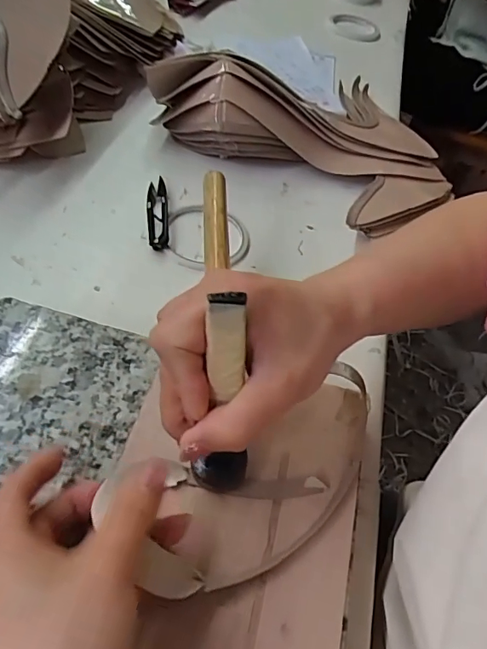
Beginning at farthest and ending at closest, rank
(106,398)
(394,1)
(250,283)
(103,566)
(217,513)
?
(394,1)
(106,398)
(217,513)
(250,283)
(103,566)

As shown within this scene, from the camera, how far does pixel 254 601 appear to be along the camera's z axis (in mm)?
260

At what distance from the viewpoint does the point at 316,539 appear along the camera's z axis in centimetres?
28.7

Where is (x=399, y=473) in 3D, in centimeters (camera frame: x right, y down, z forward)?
(35.0, 33.3, 108.4)

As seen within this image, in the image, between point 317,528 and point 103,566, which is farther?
point 317,528

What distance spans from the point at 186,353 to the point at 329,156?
0.41 m

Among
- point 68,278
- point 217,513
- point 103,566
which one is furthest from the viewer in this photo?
point 68,278

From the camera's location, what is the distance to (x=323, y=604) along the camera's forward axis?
0.27 metres

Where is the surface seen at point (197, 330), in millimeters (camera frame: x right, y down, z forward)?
(-21, 2, 216)

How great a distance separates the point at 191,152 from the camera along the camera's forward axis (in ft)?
1.80

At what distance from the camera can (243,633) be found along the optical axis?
0.824 ft

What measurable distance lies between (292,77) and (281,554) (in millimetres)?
627

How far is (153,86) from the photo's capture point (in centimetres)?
54.3

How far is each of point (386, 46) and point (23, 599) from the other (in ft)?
3.07

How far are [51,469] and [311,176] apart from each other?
1.379 feet

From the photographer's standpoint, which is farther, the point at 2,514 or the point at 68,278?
the point at 68,278

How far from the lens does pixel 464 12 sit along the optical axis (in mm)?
1105

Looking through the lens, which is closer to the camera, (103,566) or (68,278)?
(103,566)

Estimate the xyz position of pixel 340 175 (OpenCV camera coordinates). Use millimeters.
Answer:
(110, -169, 549)

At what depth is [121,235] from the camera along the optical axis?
0.46 metres

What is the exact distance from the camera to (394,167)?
0.56 metres

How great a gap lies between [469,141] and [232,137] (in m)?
0.99

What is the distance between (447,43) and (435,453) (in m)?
0.98
